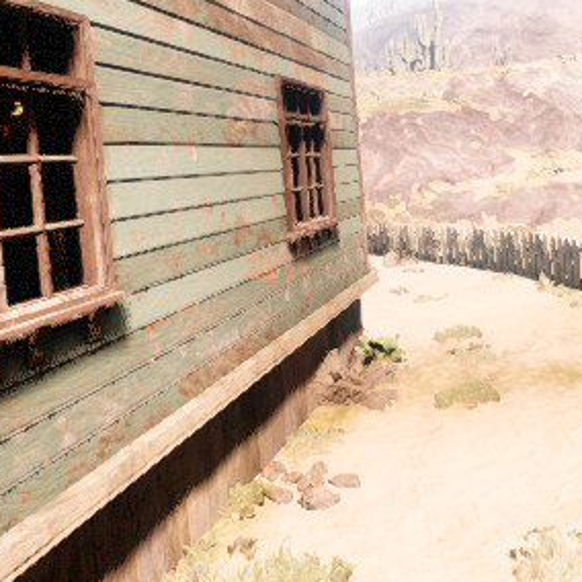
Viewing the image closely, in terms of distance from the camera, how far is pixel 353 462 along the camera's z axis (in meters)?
5.83

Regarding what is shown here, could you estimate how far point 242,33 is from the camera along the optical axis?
526cm

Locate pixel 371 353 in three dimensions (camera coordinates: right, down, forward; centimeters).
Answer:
(107, 74, 845)

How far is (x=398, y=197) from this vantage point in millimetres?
25090

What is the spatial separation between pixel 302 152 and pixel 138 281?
3097 millimetres

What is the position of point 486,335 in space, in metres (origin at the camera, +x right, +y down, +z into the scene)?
(2.77, 0.59, 9.06)

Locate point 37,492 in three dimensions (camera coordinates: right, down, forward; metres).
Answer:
(-1.10, 0.87, 3.36)

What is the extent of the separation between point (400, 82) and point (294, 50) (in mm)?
30866

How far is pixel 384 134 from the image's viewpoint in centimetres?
2840

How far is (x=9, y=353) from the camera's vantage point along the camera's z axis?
3171 mm

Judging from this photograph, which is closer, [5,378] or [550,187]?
[5,378]

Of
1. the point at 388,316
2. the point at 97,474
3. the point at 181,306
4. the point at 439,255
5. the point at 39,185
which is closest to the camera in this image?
the point at 39,185

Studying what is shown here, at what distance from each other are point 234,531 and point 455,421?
2.36 meters

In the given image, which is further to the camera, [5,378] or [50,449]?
[50,449]

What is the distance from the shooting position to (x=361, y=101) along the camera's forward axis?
31.7 meters

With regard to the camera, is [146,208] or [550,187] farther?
[550,187]

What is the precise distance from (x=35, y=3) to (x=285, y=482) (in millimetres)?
3930

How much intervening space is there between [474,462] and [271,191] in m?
2.84

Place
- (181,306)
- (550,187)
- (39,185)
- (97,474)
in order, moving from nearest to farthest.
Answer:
(39,185) → (97,474) → (181,306) → (550,187)

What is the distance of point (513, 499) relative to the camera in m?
4.82

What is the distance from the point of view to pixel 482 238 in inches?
551

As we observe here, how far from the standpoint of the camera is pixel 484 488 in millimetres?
5018

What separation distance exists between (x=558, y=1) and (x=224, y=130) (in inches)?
2512
